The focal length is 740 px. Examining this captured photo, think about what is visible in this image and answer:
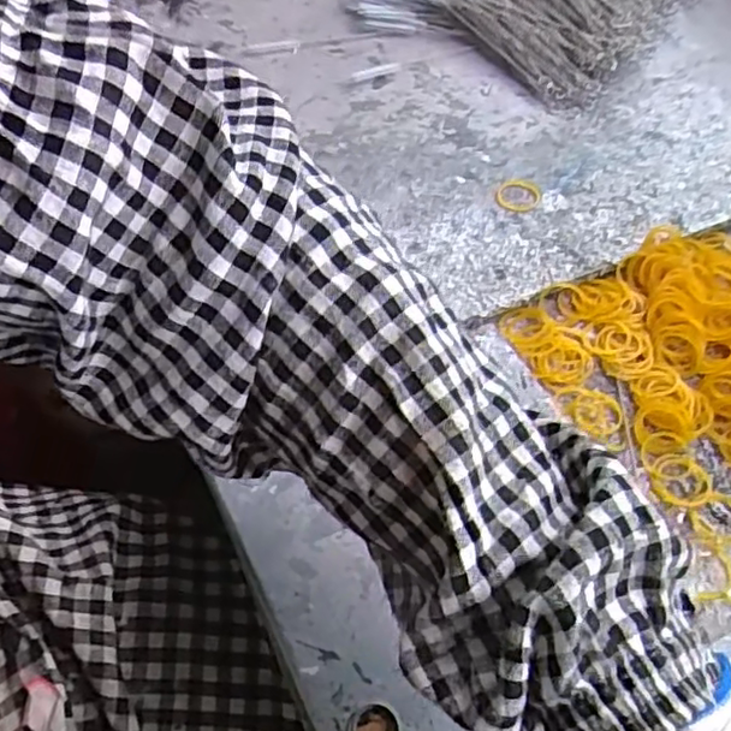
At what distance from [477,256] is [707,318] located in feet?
0.470

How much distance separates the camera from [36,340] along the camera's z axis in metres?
0.248

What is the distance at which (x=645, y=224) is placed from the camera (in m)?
0.480

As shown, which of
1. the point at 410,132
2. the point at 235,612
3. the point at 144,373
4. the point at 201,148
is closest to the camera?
the point at 201,148

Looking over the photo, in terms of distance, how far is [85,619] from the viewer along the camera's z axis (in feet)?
1.260

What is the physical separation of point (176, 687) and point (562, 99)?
0.463 meters

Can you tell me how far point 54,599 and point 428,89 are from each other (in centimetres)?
41.9

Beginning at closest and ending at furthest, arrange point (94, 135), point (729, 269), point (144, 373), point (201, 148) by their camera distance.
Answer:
point (94, 135)
point (201, 148)
point (144, 373)
point (729, 269)

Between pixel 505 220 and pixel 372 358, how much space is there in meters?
0.289

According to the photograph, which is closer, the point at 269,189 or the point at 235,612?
the point at 269,189

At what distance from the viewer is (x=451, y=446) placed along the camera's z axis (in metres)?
0.213

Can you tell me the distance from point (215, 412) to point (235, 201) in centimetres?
6.8

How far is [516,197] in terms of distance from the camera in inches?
19.35

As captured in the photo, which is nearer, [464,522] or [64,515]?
[464,522]

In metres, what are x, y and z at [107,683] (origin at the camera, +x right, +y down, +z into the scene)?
(-0.131, 0.162, 0.375)

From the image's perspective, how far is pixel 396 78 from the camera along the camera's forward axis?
54.9 cm

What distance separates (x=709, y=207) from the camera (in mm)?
491

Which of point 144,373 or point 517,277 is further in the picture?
point 517,277

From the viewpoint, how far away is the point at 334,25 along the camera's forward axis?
23.06 inches

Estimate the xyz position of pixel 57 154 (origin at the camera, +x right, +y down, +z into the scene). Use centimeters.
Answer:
(-7.9, -5.4, 19.0)

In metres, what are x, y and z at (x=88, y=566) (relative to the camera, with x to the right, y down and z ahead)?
(-0.154, 0.112, 0.410)

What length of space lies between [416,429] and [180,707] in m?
0.275

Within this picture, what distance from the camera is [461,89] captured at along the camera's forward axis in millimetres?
544
